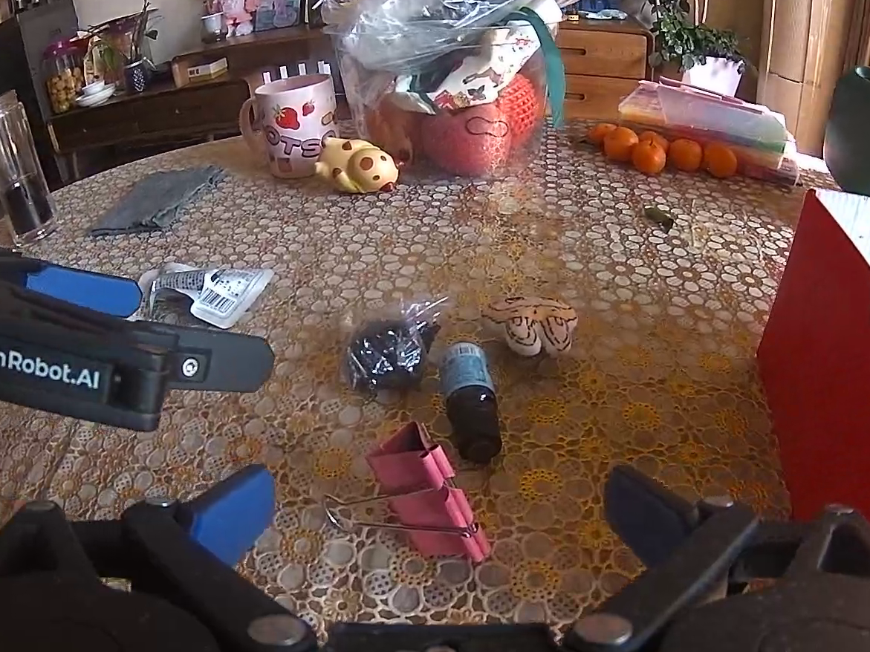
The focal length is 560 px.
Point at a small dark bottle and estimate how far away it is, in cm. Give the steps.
Position in the image: (468, 389)
Edges: (445, 408), (495, 398)
Apparent span = √((495 - 445)² + (408 - 398)²) = 51 px
True span ≈ 2.4 cm
Distance from the camera = focal length · true span / apparent span = 560 · 2.4 / 51 = 26.4 cm
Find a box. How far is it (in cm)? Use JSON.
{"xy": [835, 318], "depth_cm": 19.4}
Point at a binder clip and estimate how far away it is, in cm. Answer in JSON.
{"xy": [414, 472], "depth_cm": 18.9}
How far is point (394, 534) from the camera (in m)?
0.225
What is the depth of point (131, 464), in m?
0.259
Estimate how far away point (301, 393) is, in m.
0.295
